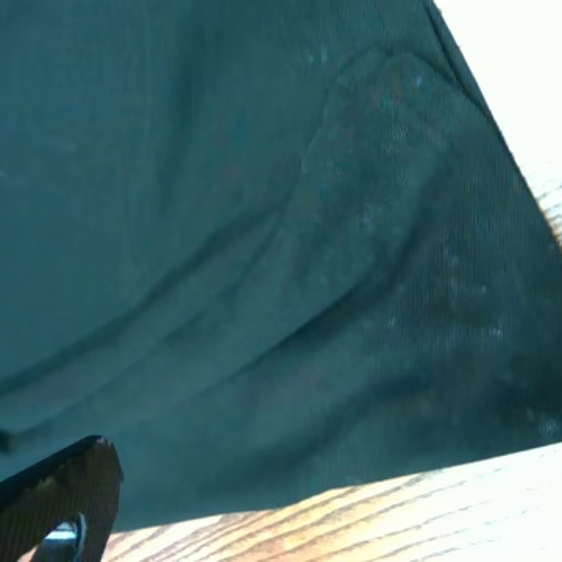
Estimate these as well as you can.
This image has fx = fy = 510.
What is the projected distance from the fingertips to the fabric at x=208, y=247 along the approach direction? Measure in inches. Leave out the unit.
5.7
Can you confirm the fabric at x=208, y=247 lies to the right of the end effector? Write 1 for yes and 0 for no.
0
